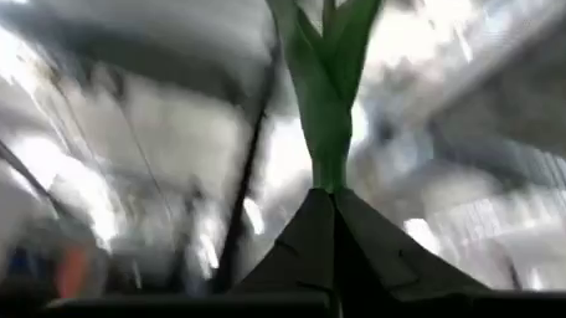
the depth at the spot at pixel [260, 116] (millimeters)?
Relative to the camera, the spot at pixel [260, 116] sits at a depth of 646 mm.
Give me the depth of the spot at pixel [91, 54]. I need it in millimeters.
Relative to the camera, the spot at pixel [91, 54] sits at a depth of 2549 mm.
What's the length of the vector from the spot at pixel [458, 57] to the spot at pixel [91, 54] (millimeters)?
Measured in 3D, the distance from the spot at pixel [458, 57] to the spot at pixel [91, 54] is 2166 mm.
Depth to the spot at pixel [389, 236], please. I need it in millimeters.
The distance from the camera to the spot at pixel [389, 236] is 77 mm.
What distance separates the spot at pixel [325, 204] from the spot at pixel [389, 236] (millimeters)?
From the spot at pixel [325, 204] to the spot at pixel [389, 236] it is 21 mm.
